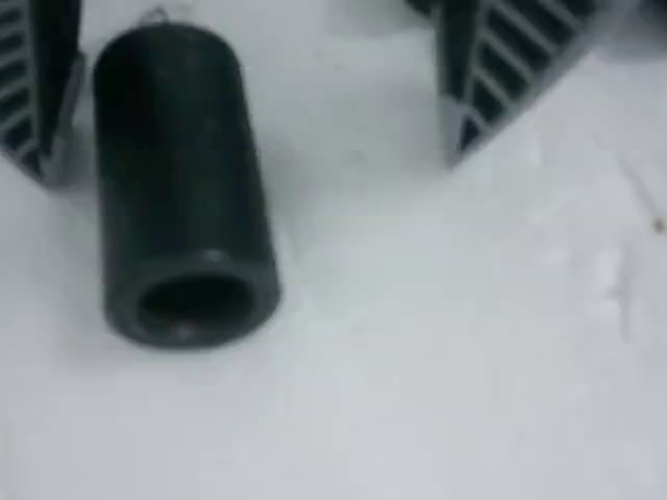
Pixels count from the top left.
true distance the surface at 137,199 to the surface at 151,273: 1.2 centimetres
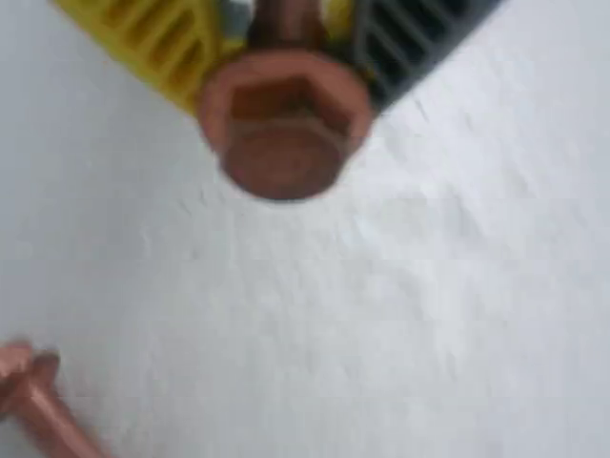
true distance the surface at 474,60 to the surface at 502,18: 2.1 centimetres
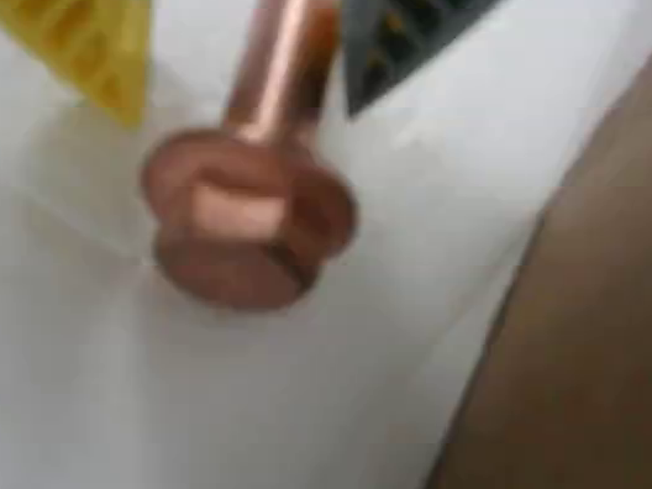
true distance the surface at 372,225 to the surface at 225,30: 4.9 centimetres
